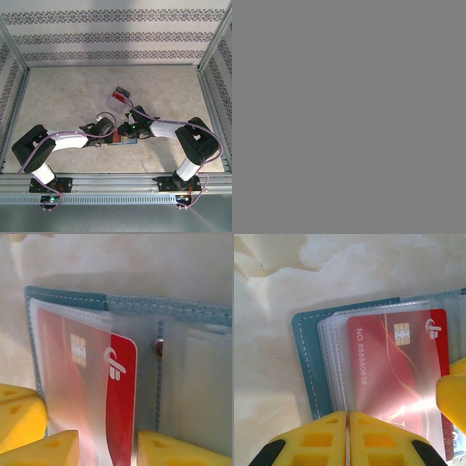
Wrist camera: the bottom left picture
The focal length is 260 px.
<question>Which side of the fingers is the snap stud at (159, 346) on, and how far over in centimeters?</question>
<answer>right 1.7 cm</answer>
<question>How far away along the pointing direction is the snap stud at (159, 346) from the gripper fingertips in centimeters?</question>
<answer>0.7 cm</answer>
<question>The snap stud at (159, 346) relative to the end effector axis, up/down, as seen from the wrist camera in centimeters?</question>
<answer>up 3.5 cm</answer>
